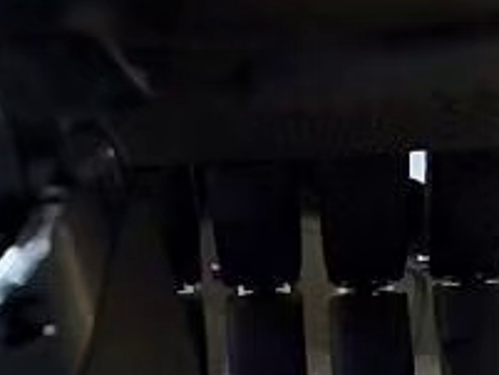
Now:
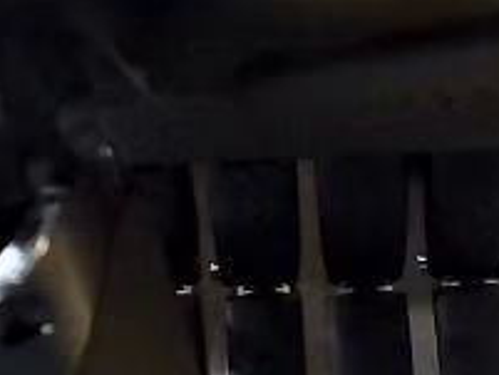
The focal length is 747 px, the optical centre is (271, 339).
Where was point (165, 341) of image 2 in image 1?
on the gripper
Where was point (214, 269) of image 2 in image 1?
moved
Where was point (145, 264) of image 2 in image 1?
on the gripper
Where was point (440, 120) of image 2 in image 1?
on the gripper
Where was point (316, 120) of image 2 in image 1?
on the gripper
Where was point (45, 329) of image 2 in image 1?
on the gripper
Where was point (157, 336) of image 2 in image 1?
on the gripper
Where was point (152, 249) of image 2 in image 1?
on the gripper
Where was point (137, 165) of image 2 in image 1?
on the gripper
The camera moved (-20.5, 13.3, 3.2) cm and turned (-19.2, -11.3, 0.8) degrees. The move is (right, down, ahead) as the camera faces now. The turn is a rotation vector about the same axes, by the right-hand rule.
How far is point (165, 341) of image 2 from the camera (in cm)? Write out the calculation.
Match in image 1: it moves with the camera, so can't triangulate
Depth by eye ≈ 6.4 cm
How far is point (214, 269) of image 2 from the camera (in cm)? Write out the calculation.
Match in image 1: it moved, so can't triangulate
Depth by eye ≈ 12.2 cm
